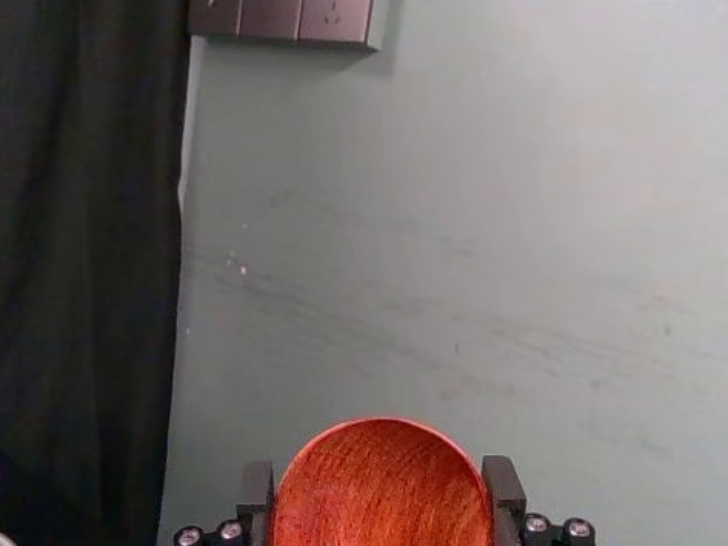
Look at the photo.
In this image, the depth of the spot at (22, 352) is roughly 78.0 centimeters.
The scene depth at the spot at (641, 34) is 55.8 centimeters.
Compared with the spot at (607, 482), the spot at (247, 248) is farther from the lens by 18.4 centimeters.
The spot at (37, 102) lies at roughly 70.2 centimeters from the camera.
The spot at (577, 422) is at a depth of 62.9 centimeters.
By my estimate, the spot at (51, 514) is 54.5 centimeters from the camera.
Going straight from the spot at (577, 422) to the spot at (607, 482) covers 6.4 centimeters.
